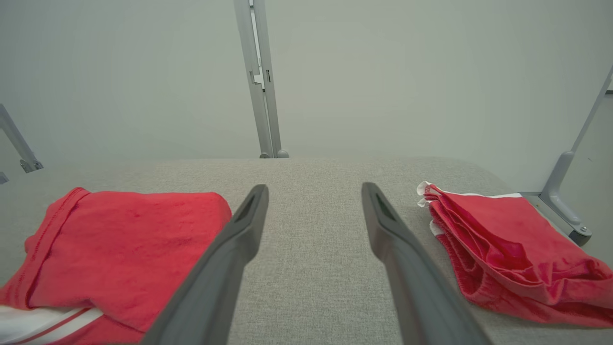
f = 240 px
Which is further into the scene, pixel (197, 306) or pixel (251, 164)?
pixel (251, 164)
So which is further, pixel (358, 221) or pixel (485, 16)?
pixel (485, 16)
Depth of pixel (123, 318) from the viewer? In cm, please.
19.7
depth of pixel (181, 25)
In cm, please.
65.4
Estimate, in the real 3D scene, the distance from pixel (251, 164) to pixel (358, 221). In cm, please.
25.8
Pixel (413, 159) is how far from the camera? In cm, please.
47.5
